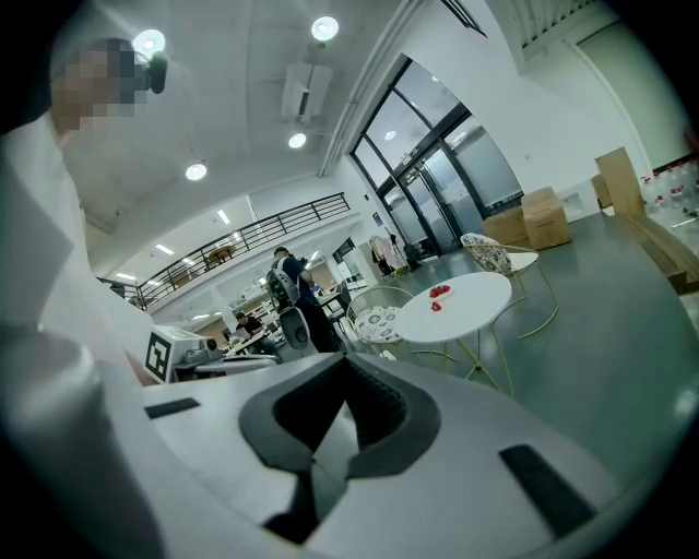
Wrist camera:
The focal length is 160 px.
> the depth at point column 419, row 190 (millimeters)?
3893 millimeters
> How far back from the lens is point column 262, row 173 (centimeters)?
442.8 centimeters
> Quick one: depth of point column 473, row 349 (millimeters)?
1027 millimeters
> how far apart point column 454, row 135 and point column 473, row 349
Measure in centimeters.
397.2 centimeters
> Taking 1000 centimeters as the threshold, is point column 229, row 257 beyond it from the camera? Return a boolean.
false
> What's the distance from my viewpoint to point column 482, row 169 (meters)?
2.442 meters
